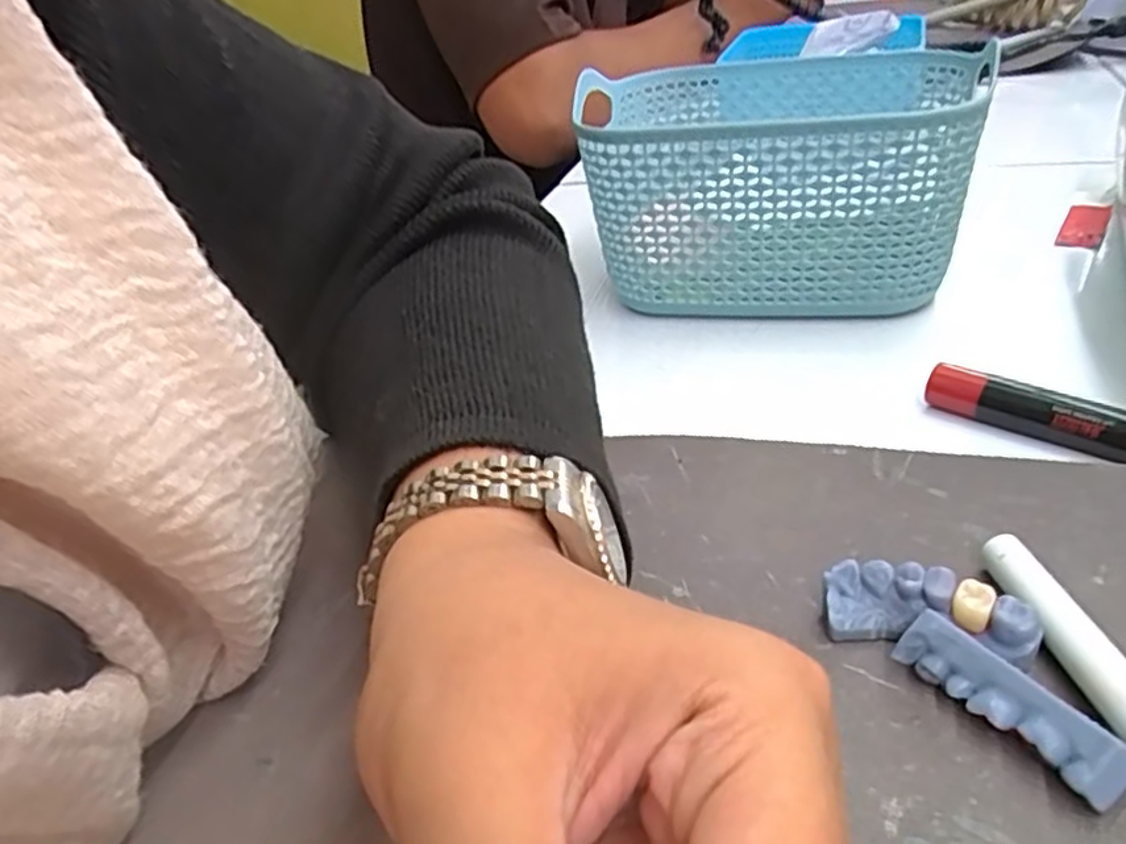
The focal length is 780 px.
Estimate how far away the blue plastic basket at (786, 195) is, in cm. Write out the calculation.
Edge pixels: (574, 124), (995, 89)
Physical size ≈ 19.5 cm
Size in the image = √((995 - 574)² + (124 - 89)²) = 422 px
Distance from the camera = focal length · physical size / size in the image = 780 · 19.5 / 422 = 36.0 cm
